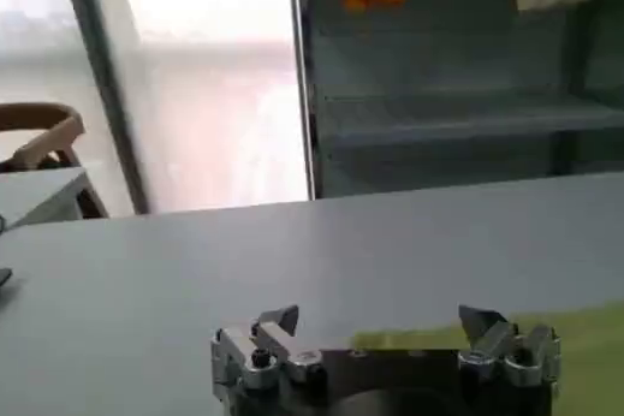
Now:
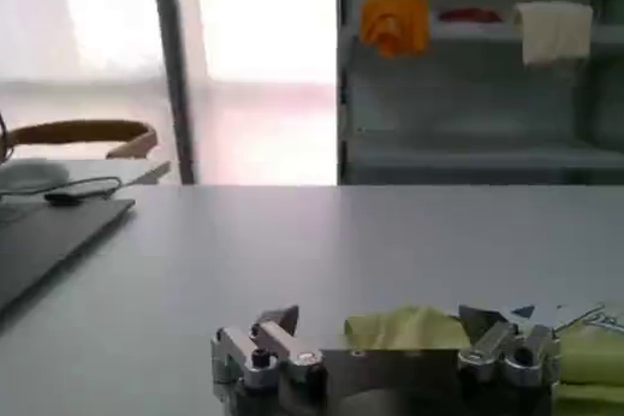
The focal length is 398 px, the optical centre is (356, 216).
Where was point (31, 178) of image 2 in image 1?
out of view
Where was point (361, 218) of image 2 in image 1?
[367, 269]
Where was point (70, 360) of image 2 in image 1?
out of view
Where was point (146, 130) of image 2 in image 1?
[66, 114]
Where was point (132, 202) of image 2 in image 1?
[6, 276]
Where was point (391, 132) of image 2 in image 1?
[363, 98]
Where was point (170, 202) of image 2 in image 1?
[74, 261]
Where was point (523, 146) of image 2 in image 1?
[515, 106]
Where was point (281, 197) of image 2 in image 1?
[244, 234]
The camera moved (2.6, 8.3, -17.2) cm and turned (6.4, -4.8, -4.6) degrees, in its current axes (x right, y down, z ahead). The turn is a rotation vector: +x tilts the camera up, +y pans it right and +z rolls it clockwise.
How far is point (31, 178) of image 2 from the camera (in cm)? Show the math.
Same point in image 1: out of view, so can't triangulate
Depth by eye ≈ 63.5 cm
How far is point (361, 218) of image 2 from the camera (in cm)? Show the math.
Same point in image 1: (367, 269)
Lens distortion: small
With the camera's turn undone = (367, 269) rotated by (-6.4, 4.8, 4.6) degrees = (395, 318)
Disparity in y = 318 - 218 = 100 px
Pixels from centre = 318 - 216 = 102 px
Depth = (focal length * move down - pixels from centre * move ahead) / disparity = (398 * 8.3 - 102 * (-17.2)) / 100 = (3303.4 - (-1754.4)) / 100 = 5057.8 / 100 = 50.6 cm
